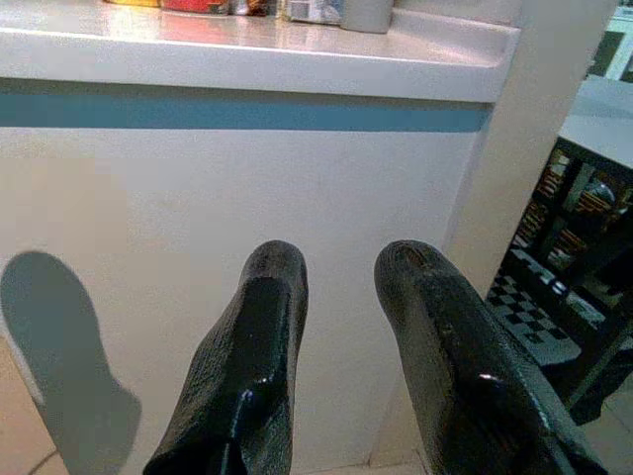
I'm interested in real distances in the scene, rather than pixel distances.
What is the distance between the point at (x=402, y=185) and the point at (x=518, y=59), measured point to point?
17.2 centimeters.
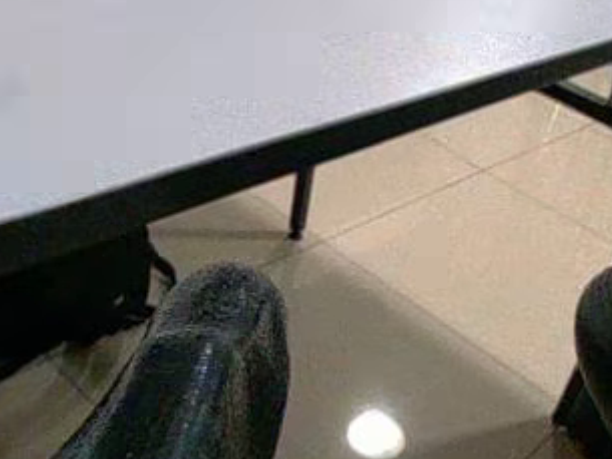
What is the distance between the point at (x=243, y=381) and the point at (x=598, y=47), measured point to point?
40.3 centimeters.
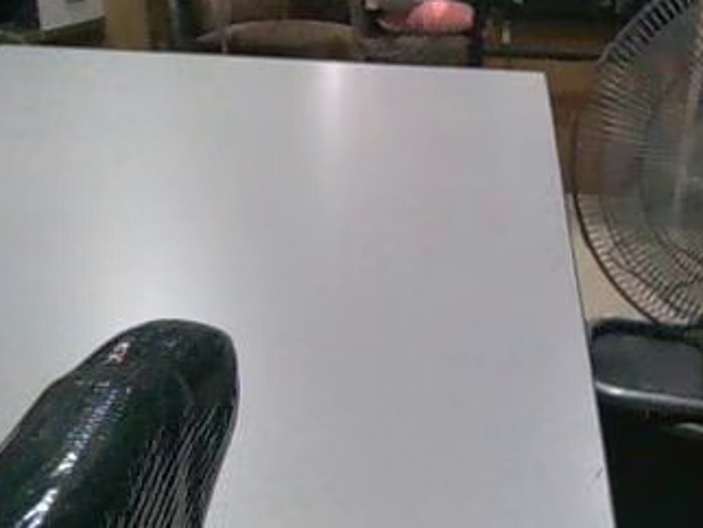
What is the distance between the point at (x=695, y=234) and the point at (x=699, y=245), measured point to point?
1.5 centimeters.
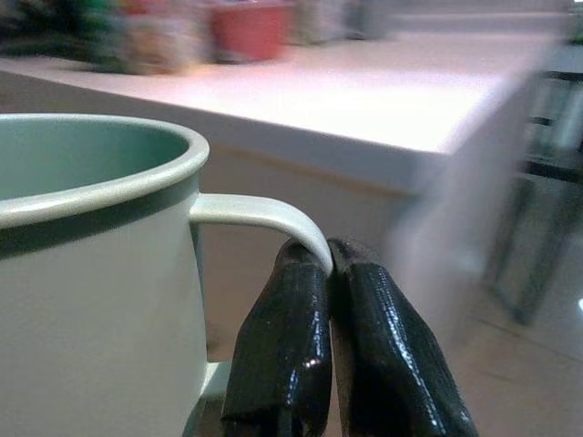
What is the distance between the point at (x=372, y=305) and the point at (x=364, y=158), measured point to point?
23.3 centimeters.
